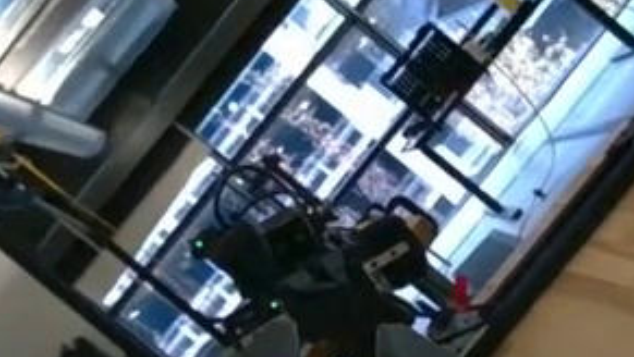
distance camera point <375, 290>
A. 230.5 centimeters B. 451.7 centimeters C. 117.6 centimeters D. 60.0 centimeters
D.
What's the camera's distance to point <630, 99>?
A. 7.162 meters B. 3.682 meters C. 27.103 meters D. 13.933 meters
B.
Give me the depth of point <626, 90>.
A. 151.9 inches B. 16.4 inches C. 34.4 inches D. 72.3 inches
A.
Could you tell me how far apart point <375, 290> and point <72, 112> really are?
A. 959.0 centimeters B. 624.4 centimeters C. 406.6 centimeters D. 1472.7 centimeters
C.
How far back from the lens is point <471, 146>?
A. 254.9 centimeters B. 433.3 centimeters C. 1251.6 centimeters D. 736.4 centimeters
B.
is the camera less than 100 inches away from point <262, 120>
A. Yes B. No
B.
